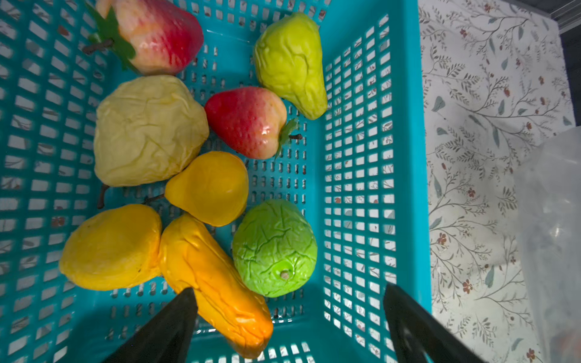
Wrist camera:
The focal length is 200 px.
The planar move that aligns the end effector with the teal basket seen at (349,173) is 6 cm to the right and 1 cm up.
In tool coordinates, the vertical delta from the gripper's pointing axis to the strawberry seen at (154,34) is 11 cm up.
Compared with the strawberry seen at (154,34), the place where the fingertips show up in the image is lower.
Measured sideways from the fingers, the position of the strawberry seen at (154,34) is 10 cm to the left.
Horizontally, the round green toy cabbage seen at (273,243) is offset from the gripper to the left.
